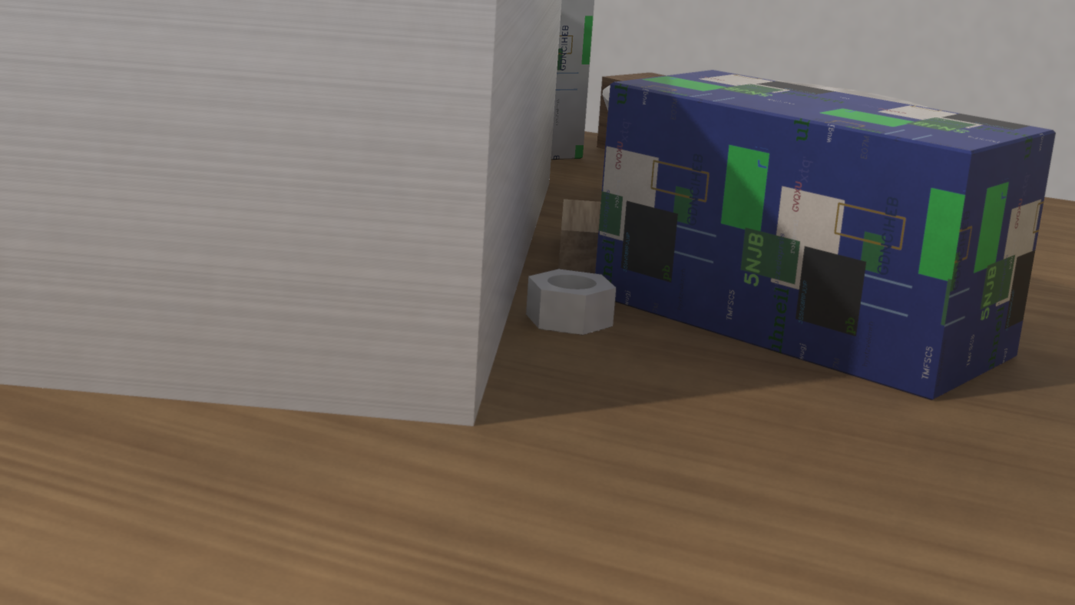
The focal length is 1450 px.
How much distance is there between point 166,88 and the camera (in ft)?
1.209

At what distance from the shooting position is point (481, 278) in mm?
378

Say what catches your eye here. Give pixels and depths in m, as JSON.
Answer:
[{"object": "block", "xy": [579, 236], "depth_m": 0.533}]

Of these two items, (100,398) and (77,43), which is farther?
(100,398)

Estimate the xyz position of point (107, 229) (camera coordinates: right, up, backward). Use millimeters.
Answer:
(-113, 19, -381)

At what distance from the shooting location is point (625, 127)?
486 mm

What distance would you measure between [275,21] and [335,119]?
2.8cm

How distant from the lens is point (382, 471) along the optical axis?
35.8 cm

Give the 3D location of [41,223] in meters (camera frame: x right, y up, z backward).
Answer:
(-0.131, 0.021, -0.382)

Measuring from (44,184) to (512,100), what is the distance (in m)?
0.135

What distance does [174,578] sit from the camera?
0.988 feet

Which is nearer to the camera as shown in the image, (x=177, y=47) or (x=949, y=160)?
(x=177, y=47)

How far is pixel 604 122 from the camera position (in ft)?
2.482

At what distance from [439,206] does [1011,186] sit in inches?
7.07

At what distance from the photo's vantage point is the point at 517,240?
496 millimetres

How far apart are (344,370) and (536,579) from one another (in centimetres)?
10.1

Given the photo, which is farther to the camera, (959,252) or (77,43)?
(959,252)

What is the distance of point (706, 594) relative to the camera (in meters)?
0.309
